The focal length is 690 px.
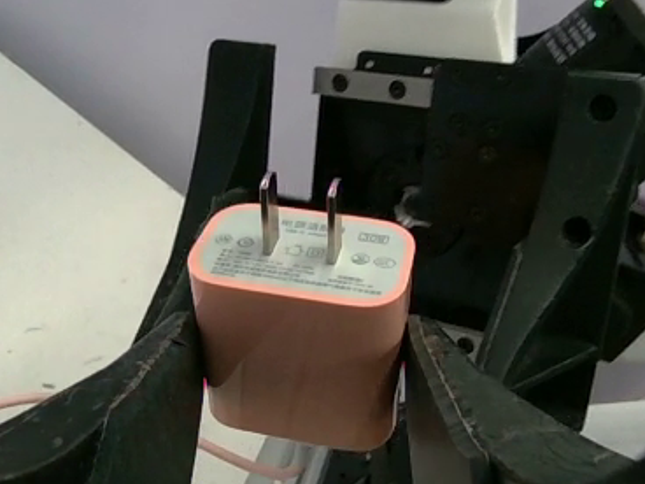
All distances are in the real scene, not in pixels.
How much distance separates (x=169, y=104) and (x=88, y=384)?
0.629 metres

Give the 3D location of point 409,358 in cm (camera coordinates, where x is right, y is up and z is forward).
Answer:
(1.7, -2.3, 13.5)

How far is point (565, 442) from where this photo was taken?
0.080 meters

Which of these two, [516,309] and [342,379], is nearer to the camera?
[342,379]

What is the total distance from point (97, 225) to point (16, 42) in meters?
0.249

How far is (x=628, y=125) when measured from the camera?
0.173 meters

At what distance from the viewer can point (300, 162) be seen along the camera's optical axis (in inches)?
27.45

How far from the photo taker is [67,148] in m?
0.635

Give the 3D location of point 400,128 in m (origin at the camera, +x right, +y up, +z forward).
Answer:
(0.026, 0.037, 0.227)

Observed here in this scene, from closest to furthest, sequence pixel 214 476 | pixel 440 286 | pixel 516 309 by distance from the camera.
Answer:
pixel 516 309
pixel 440 286
pixel 214 476

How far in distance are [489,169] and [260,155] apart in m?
0.071

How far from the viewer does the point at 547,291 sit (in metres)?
0.167

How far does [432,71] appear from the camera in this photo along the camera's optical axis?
214mm

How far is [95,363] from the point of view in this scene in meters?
0.496

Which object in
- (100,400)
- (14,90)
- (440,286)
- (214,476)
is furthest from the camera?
(14,90)

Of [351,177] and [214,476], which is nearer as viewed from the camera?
[351,177]

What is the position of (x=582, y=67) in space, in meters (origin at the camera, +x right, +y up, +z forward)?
(0.095, 0.064, 0.251)

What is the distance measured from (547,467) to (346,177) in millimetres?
177

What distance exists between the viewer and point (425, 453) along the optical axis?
0.116 meters

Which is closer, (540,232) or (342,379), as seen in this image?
(342,379)

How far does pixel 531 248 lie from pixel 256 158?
0.091 meters

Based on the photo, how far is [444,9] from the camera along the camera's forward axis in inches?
8.41

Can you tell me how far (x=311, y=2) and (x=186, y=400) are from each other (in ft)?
1.836
